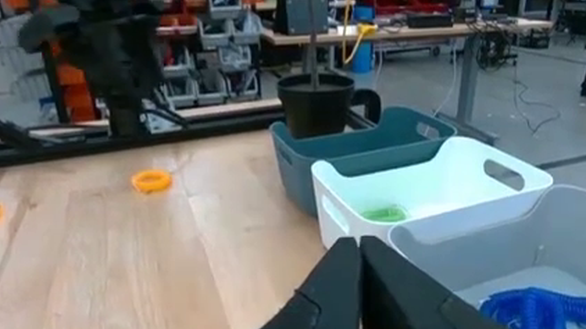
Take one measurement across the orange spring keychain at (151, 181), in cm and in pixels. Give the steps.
Real size ≈ 5.6 cm
Edges: (131, 181), (172, 181)
Size in the image = 172 − 131 = 41 px
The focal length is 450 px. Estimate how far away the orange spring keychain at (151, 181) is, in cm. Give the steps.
Distance from the camera = focal length × real size ÷ size in the image = 450 × 5.6 ÷ 41 = 61.5 cm
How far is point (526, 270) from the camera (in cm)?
40.2
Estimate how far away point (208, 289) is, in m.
0.396
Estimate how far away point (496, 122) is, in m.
3.246
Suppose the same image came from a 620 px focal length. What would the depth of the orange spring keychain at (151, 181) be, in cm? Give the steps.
Distance from the camera = focal length × real size ÷ size in the image = 620 × 5.6 ÷ 41 = 84.7 cm
